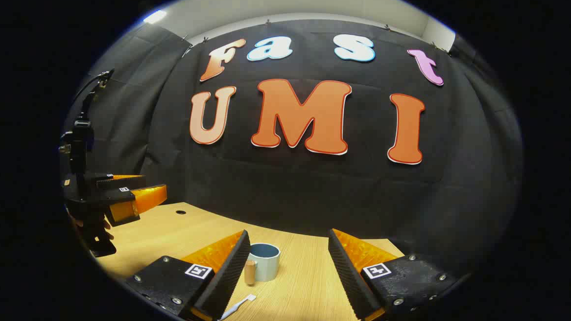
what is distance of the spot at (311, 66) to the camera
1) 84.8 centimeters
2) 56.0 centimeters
2) 56.0 centimeters
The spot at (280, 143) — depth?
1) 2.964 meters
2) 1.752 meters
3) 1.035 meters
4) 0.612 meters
4) 0.612 meters
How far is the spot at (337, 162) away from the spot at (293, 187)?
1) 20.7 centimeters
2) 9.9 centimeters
1) 20.7 centimeters
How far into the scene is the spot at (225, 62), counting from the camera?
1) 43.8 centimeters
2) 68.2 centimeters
2) 68.2 centimeters
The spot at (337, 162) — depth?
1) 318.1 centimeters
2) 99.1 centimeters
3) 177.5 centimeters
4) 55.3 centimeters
4) 55.3 centimeters
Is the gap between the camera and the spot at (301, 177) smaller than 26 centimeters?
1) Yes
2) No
2) No
